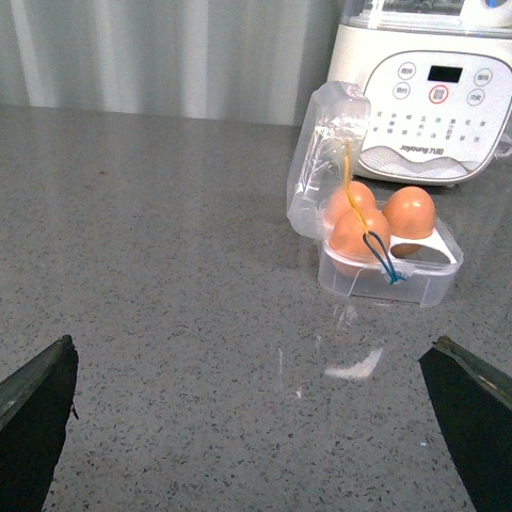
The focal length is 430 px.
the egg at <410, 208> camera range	13.4 inches.
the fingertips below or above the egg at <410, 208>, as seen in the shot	Below.
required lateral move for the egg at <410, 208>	Right.
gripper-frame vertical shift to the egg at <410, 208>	2.5 inches down.
